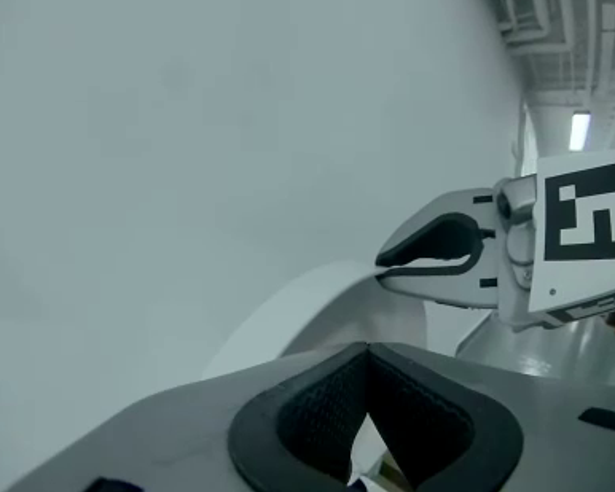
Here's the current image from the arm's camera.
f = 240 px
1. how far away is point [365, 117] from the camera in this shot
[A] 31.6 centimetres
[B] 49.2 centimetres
B
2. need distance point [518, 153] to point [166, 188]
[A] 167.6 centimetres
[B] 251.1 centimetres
B
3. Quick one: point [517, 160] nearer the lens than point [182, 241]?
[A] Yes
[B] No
B
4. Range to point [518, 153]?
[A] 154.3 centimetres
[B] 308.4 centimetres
A
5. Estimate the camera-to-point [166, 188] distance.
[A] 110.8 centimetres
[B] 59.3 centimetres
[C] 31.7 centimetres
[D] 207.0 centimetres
C
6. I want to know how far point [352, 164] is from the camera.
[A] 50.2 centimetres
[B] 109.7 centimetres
A
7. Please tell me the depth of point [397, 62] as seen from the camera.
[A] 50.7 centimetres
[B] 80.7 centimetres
A
